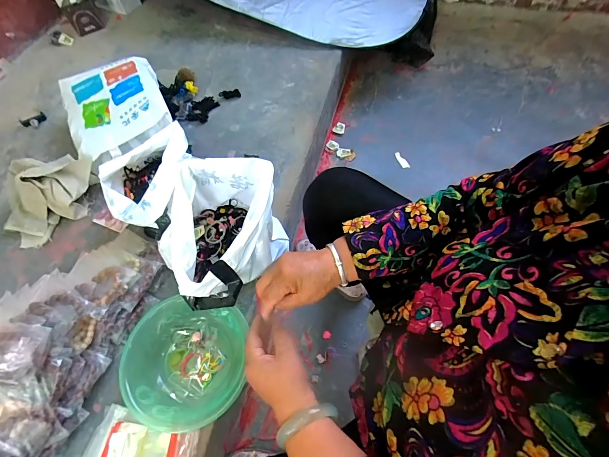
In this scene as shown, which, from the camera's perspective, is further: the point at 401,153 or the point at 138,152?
the point at 401,153

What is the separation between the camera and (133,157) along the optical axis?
0.713m

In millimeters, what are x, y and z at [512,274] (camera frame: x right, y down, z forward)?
(165, 37, 247)

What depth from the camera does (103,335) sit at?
62.5 centimetres

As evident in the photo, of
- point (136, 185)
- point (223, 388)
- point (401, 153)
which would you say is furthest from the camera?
point (401, 153)

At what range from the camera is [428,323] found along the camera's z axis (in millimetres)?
278

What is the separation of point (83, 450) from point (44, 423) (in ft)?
0.300

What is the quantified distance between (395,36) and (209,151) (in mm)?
842

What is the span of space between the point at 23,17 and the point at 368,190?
158.3cm

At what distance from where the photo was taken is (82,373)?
0.588 metres

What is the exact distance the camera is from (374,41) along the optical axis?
1.163 metres

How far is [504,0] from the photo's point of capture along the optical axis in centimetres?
152.7

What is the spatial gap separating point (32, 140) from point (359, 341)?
1178 mm

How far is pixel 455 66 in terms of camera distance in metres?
1.409

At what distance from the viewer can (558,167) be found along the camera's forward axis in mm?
251

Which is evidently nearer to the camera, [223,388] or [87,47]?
[223,388]

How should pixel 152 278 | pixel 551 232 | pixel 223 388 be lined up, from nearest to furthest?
pixel 551 232, pixel 223 388, pixel 152 278

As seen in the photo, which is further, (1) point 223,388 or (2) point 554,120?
(2) point 554,120

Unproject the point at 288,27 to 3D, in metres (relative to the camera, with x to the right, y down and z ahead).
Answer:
(-0.058, -0.747, 1.156)

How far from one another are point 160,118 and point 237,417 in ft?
2.547

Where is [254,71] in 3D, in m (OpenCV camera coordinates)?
(-0.181, -0.570, 1.130)

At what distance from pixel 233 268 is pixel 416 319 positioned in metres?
0.368

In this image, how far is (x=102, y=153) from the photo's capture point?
2.642 ft
